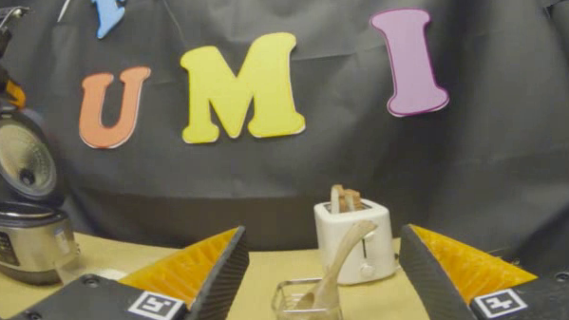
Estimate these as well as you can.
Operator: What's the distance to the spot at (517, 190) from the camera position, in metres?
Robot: The depth is 0.60 metres.
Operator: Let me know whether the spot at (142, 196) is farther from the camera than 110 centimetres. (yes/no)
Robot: no
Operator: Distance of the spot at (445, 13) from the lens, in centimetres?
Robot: It's about 64 centimetres away.
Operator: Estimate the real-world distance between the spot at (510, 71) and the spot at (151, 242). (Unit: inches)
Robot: It's about 45 inches.
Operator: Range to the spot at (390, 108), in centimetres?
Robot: It's about 70 centimetres away.
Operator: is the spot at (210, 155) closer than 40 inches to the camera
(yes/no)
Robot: yes
